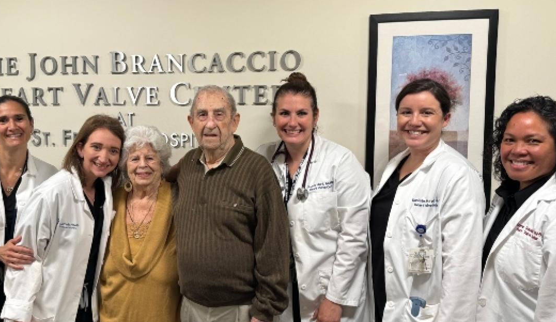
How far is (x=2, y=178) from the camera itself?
1.94 metres

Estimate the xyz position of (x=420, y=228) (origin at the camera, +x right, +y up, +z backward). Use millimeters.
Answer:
(496, -237, -1640)

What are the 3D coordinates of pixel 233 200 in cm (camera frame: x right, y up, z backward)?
(-17, -15, -166)

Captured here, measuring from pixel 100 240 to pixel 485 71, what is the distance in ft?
5.97

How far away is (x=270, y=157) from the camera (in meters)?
2.02

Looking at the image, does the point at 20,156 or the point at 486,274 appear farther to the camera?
the point at 20,156

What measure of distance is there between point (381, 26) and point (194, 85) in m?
0.95

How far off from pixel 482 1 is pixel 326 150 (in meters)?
1.00

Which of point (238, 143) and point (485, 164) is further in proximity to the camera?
point (485, 164)

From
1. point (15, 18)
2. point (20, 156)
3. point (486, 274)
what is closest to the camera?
point (486, 274)

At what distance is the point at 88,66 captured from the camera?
233 centimetres

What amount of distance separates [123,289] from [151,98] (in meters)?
1.02

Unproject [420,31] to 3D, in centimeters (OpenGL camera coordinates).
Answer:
(64, 59, -213)

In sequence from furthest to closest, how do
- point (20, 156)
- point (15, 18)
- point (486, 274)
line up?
point (15, 18)
point (20, 156)
point (486, 274)

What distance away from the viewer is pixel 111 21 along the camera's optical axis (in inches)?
90.6

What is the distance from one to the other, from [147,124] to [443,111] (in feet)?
4.73

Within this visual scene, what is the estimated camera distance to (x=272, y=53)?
223 centimetres

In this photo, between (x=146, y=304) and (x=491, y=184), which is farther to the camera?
(x=491, y=184)

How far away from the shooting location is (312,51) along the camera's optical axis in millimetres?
2215

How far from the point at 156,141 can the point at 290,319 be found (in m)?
0.91

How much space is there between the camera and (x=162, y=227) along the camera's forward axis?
1.74 meters

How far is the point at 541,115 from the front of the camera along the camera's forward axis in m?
1.47

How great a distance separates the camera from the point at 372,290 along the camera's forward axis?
187cm
